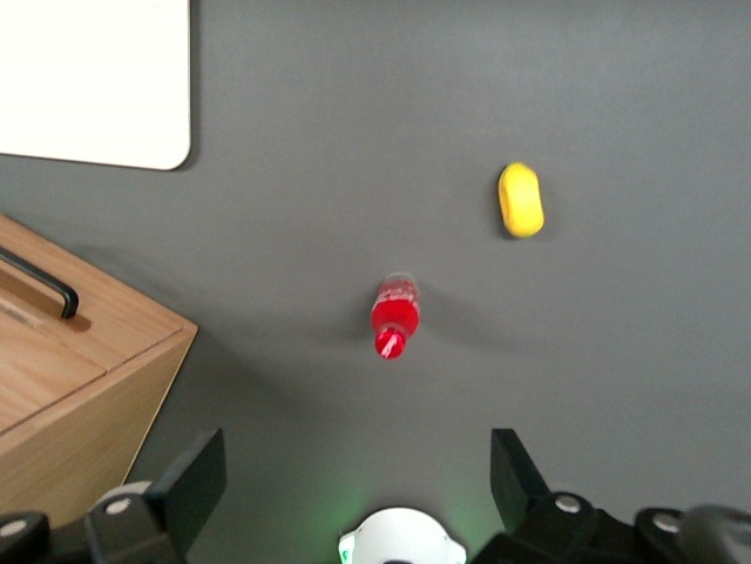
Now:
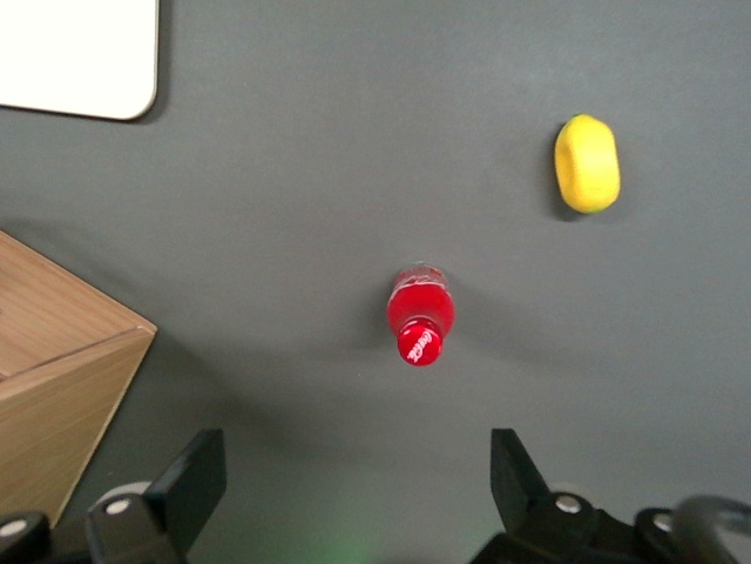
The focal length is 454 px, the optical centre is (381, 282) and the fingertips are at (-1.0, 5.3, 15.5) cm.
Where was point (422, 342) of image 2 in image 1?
[391, 343]
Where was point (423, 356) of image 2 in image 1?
[391, 353]
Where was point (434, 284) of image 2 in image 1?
[403, 299]
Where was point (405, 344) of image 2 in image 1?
[380, 345]
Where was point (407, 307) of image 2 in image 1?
[382, 317]
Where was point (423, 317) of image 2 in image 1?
[392, 326]
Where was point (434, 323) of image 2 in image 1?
[400, 330]
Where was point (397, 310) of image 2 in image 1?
[375, 318]
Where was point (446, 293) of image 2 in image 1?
[413, 304]
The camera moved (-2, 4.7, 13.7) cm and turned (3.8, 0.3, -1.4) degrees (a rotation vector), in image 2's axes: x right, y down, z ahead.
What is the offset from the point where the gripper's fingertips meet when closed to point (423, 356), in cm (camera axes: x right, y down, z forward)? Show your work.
Same point in image 1: (391, 353)
Lens distortion: small
Without the rotation = (391, 353) rotated by (-3.8, -0.3, 1.4) degrees = (387, 384)
Shift in x = 387 - 423 = -36 px
Pixels from centre = 387 - 381 = 6 px
Depth = (focal length · move right - pixels from centre · move ahead) / shift = (454 · (-2) - 6 · 13.7) / (-36) = (-908 - 82.2) / (-36) = -990.2 / (-36) = 27.5 cm
Right of the camera = (x - centre x) · depth / focal length = (423 - 381) · 27.5 / 454 = 2.5 cm
Down from the camera = (y - centre y) · depth / focal length = (356 - 282) · 27.5 / 454 = 4.5 cm
Offset = (right, down, depth) - fingertips = (2.5, 4.5, 27.5) - (-1.0, 5.3, 15.5) = (3.5, -0.8, 12.0) cm
Is that point where the fingertips would close? no
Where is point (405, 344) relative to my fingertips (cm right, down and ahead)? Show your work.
Same point in image 1: (380, 345)
Lens distortion: small
Without the rotation = (380, 345) rotated by (-3.8, -0.3, 1.4) degrees = (376, 376)
Shift in y = 376 - 344 = 32 px
Pixels from centre = 376 - 282 = 94 px
Depth = (focal length · move down - pixels from centre · move ahead) / shift = (454 · 4.7 - 94 · 13.7) / 32 = (2133.8 - 1287.8) / 32 = 846 / 32 = 26.4 cm
Right of the camera = (x - centre x) · depth / focal length = (405 - 381) · 26.4 / 454 = 1.4 cm
Down from the camera = (y - centre y) · depth / focal length = (344 - 282) · 26.4 / 454 = 3.6 cm
Offset = (right, down, depth) - fingertips = (1.4, 3.6, 26.4) - (-1.0, 5.3, 15.5) = (2.4, -1.7, 10.9) cm
Is that point where the fingertips would close? no
